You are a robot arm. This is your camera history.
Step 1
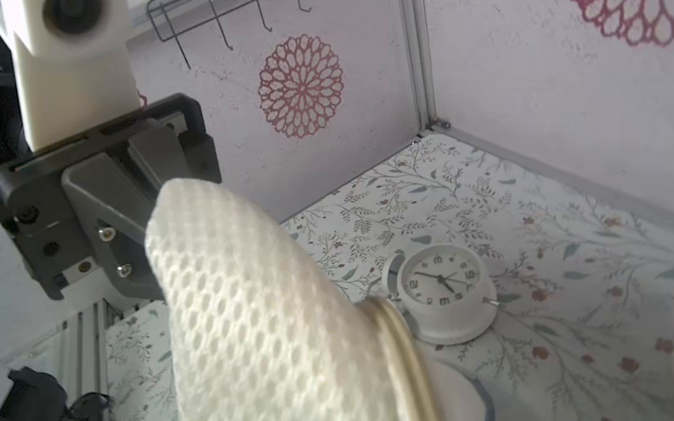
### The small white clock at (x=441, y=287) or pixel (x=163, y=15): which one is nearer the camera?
The small white clock at (x=441, y=287)

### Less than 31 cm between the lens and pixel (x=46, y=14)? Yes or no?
Yes

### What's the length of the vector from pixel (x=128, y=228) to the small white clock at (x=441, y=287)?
40.4 cm

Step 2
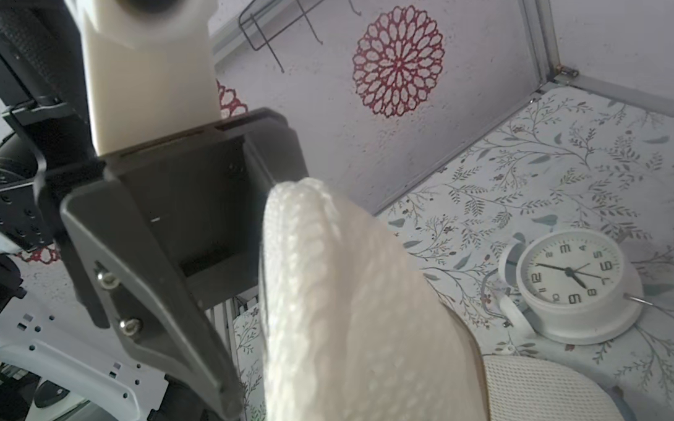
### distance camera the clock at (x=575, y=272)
46.3 cm

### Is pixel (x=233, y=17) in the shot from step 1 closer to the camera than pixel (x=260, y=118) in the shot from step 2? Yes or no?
No

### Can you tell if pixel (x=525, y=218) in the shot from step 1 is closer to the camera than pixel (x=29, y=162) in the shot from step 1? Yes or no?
No

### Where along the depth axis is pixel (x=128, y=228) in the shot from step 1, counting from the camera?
15.8 cm

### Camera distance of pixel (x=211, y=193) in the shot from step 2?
16.2 cm

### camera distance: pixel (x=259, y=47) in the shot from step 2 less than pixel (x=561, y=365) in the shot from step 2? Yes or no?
No

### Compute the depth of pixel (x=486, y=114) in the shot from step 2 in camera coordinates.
85.1 cm

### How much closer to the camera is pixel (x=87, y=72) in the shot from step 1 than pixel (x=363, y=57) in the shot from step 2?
56.4 cm

